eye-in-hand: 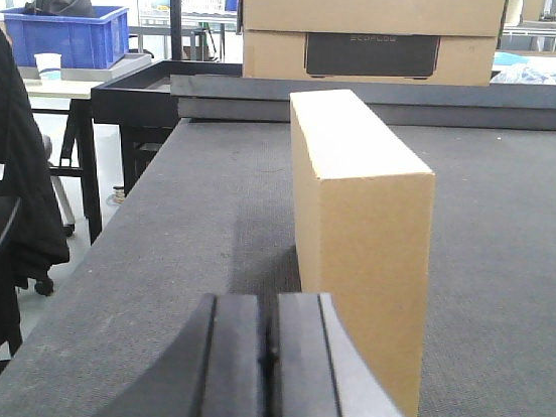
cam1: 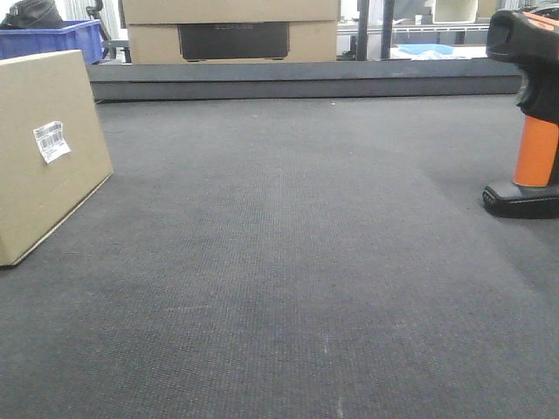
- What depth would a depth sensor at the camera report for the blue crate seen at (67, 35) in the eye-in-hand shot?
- About 146.5 centimeters.
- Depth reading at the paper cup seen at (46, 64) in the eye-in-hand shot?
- About 140.2 centimeters.
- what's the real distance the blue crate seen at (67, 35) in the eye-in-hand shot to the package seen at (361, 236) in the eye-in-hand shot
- About 149.9 centimeters.
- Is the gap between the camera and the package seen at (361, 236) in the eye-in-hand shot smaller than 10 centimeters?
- No.
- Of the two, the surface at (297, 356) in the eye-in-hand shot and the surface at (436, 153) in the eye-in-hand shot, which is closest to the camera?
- The surface at (297, 356) in the eye-in-hand shot.
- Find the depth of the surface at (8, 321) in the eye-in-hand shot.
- About 88.8 centimeters.
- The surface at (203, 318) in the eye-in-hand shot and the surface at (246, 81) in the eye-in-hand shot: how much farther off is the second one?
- About 79.7 centimeters.
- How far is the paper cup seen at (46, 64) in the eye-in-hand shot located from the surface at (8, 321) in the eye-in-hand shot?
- About 82.4 centimeters.
